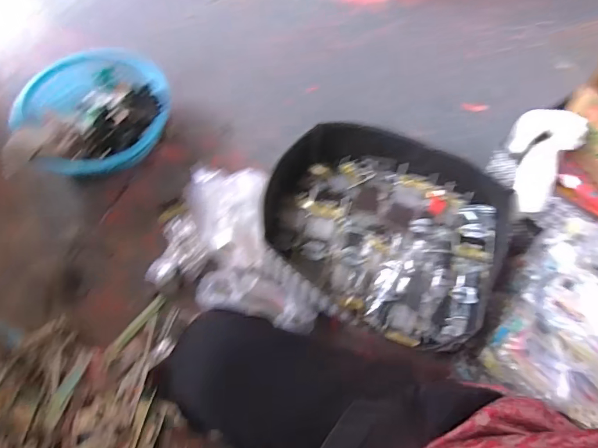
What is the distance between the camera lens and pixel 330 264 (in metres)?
0.79

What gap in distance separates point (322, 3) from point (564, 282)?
3.277 feet

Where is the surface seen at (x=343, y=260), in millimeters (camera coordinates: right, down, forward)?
(84, 69, 785)

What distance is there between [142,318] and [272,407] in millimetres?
498

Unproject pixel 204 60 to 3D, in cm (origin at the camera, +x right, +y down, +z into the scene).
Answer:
(-26.5, -46.0, 116.6)

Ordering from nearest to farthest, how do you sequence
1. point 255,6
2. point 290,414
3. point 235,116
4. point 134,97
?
point 290,414, point 134,97, point 235,116, point 255,6

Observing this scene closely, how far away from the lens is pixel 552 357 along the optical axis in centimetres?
62.4

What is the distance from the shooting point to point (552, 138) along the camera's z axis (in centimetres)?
76.0

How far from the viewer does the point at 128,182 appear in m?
0.92

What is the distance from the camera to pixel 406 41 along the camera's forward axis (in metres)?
1.27

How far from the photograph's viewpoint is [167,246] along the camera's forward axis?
2.887 ft

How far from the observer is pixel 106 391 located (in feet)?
2.43

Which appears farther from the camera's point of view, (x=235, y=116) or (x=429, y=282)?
(x=235, y=116)

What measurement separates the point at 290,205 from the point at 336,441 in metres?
0.52

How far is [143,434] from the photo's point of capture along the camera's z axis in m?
0.70

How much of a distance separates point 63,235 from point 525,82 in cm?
118.6

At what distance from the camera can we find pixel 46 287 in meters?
0.85

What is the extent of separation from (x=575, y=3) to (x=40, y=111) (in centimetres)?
150.0

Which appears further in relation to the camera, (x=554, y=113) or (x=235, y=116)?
(x=235, y=116)

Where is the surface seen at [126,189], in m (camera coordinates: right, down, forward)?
(-0.373, -0.074, 0.903)

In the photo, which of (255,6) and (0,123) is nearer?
(0,123)

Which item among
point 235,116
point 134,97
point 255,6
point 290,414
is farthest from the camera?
point 255,6

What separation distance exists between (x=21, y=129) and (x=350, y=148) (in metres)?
0.69
